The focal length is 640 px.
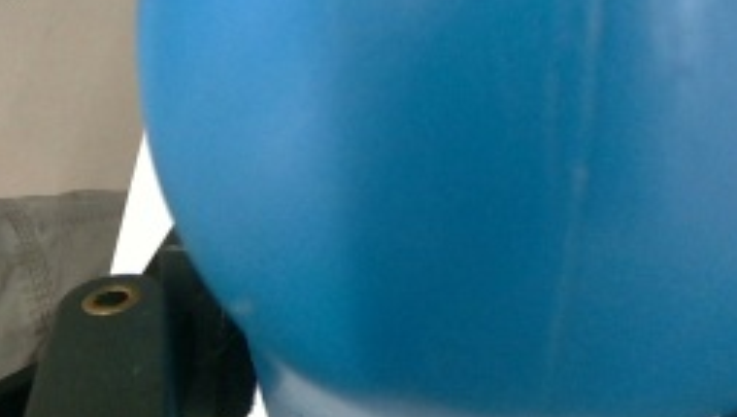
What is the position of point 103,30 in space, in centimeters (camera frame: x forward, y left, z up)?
(119.8, 51.4, 34.5)

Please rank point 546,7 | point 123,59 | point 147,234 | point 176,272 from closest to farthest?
point 546,7
point 176,272
point 147,234
point 123,59

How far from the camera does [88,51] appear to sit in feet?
3.866

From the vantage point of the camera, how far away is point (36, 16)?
1.220 m

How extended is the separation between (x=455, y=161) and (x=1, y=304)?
0.378m

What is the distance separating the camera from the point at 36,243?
38.2 cm

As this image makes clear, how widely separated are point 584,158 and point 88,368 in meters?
0.054

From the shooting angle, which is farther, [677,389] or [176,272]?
[176,272]

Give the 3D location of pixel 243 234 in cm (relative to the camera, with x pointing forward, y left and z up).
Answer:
(5.8, 1.1, -0.2)

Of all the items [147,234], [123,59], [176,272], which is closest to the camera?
[176,272]

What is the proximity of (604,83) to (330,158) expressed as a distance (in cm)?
2.3

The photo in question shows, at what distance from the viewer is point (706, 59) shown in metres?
0.048

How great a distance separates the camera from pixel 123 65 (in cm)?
116.0

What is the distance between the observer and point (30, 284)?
1.205 ft

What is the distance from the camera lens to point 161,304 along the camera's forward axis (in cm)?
7.8

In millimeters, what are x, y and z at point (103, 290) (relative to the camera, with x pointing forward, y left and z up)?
(81, 34, -10)

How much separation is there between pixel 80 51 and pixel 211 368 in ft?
4.130

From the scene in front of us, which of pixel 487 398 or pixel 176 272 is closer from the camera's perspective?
pixel 487 398

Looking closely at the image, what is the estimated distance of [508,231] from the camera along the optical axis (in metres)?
0.053

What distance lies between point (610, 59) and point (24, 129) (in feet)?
4.068

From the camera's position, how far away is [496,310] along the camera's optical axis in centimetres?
5.6

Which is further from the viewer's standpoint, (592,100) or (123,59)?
(123,59)
